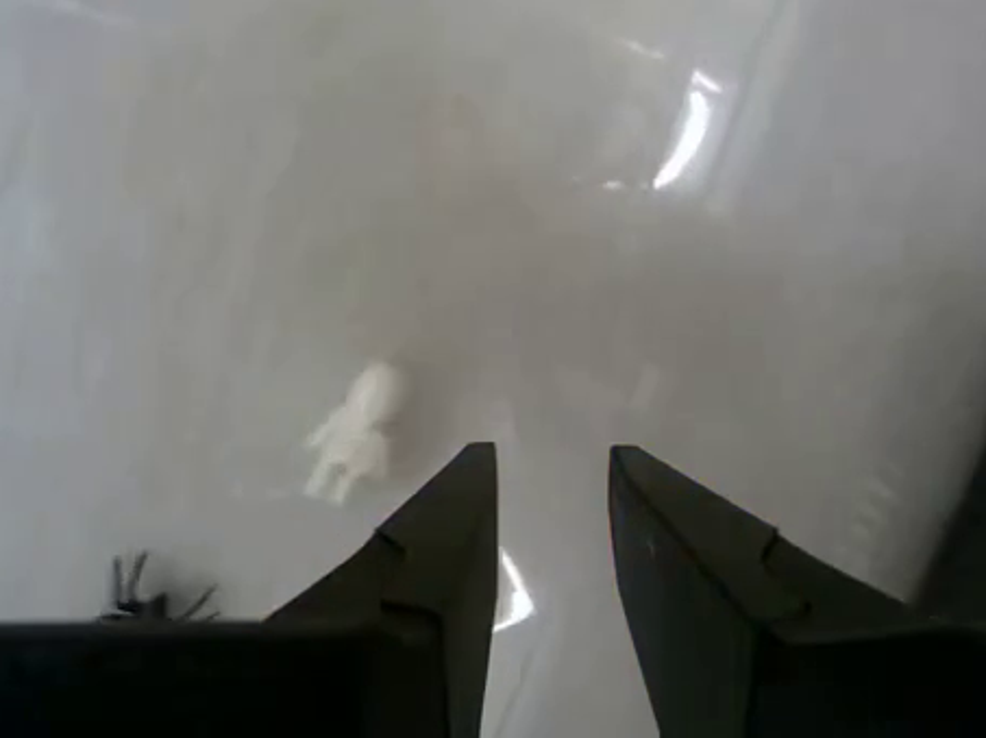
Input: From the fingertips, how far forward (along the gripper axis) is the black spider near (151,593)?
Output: About 53 mm, forward only.
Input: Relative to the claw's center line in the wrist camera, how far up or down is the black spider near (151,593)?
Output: Roughly 66 mm down.
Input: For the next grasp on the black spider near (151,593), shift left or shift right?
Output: The answer is left.
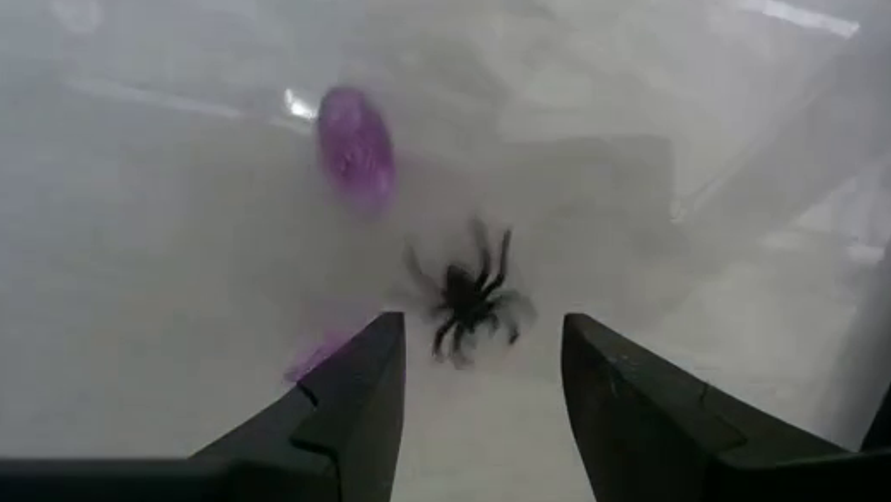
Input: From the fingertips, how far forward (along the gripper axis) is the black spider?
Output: About 28 mm, forward only.
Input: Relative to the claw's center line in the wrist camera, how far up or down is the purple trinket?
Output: Roughly 34 mm up.
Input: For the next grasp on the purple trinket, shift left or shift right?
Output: The answer is left.
